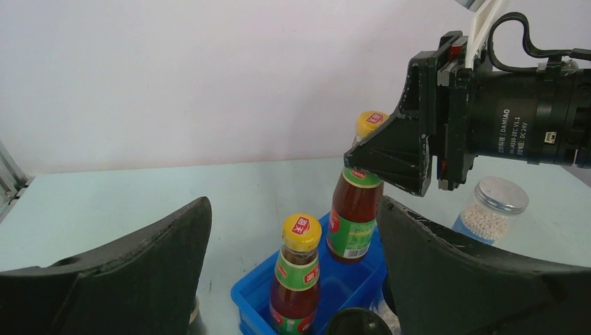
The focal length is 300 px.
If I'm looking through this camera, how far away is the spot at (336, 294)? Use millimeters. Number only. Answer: 404
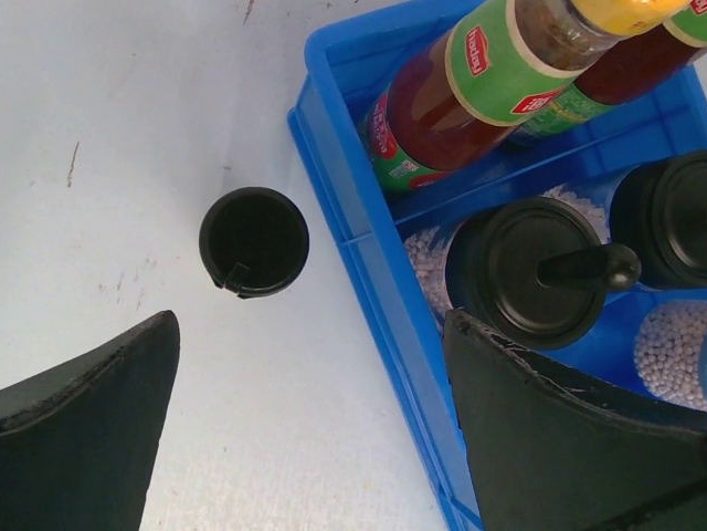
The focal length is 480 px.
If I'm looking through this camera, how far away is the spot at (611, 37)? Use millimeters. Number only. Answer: 127
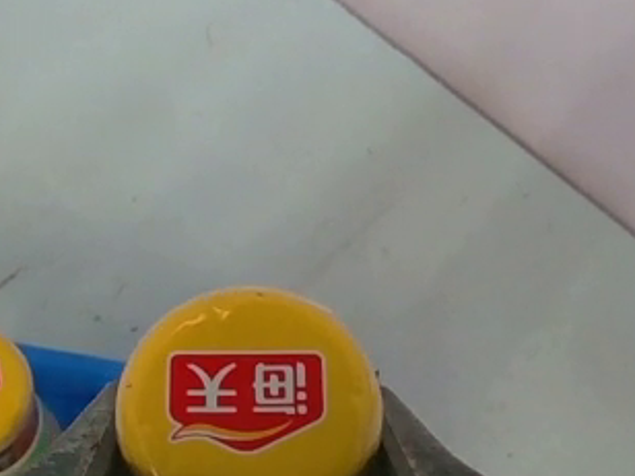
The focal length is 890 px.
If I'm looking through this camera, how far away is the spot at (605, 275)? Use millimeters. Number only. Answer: 509
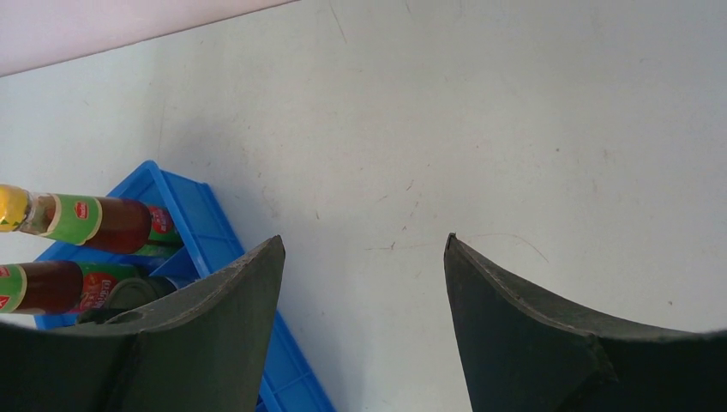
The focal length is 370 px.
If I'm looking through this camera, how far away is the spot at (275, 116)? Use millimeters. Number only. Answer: 434
